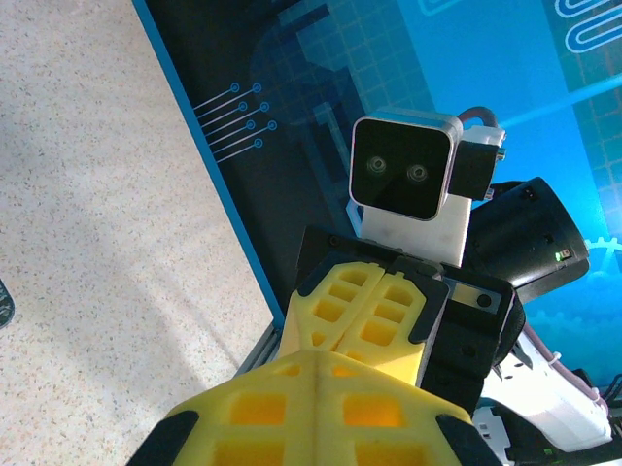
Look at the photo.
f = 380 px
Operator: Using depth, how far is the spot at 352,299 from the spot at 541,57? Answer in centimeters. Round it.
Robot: 63 cm
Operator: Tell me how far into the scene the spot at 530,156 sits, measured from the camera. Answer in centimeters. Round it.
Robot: 62 cm
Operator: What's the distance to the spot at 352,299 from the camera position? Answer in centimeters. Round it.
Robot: 14 cm
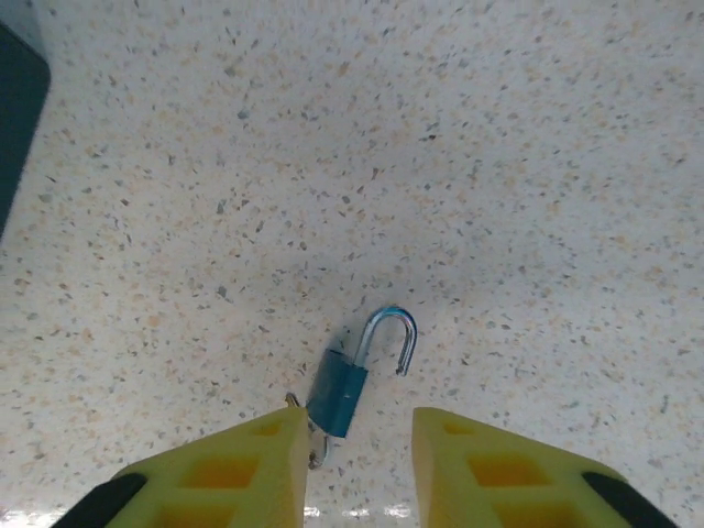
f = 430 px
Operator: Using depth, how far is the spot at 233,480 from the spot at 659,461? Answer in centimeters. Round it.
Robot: 19 cm
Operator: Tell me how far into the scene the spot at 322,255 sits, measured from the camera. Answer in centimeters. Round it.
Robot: 17 cm
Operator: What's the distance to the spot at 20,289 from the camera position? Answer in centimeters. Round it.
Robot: 15 cm
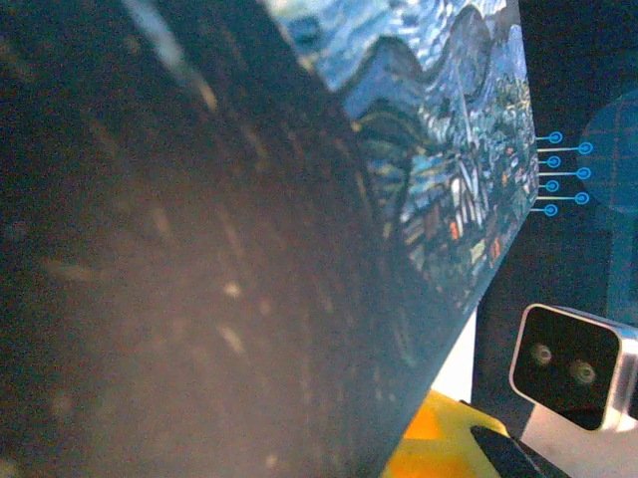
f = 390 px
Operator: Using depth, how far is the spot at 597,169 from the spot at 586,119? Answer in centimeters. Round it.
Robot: 8 cm
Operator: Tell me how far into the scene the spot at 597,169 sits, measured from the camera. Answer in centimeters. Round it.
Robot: 56 cm
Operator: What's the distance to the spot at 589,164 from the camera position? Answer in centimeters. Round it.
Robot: 56 cm
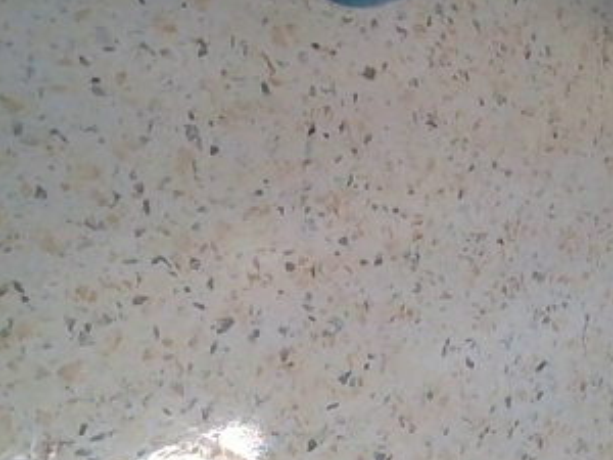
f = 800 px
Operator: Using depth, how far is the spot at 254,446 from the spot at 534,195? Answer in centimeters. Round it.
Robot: 11 cm
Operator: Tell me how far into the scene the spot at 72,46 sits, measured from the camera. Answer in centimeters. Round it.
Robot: 15 cm
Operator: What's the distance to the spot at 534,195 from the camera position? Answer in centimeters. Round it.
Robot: 24 cm
